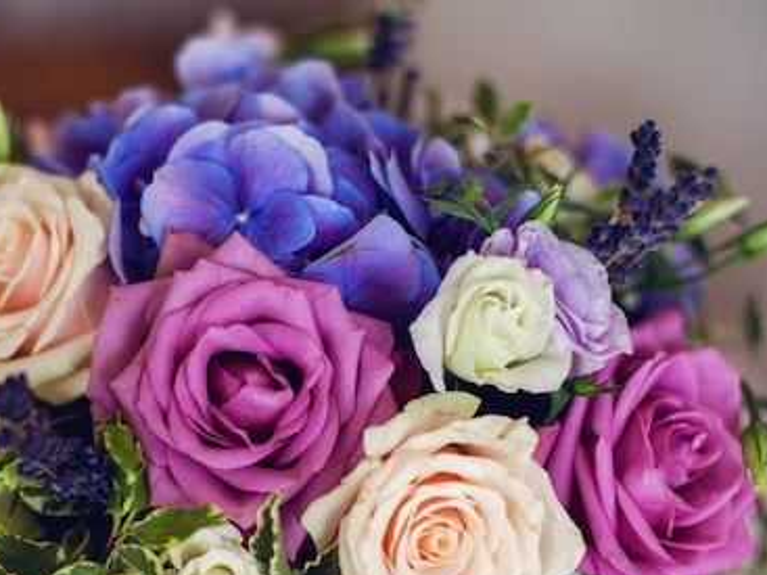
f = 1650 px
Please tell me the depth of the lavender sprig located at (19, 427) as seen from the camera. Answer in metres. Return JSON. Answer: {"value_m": 0.413}
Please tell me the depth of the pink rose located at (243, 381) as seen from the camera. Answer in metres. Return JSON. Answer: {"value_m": 0.435}
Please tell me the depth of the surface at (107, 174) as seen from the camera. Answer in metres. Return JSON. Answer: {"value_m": 0.469}
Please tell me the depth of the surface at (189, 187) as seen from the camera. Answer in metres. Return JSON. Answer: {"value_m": 0.453}
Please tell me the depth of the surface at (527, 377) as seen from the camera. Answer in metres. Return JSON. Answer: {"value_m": 0.427}
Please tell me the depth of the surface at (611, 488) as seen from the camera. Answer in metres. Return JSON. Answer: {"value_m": 0.432}
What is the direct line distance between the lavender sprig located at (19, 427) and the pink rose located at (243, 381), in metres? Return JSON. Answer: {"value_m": 0.061}
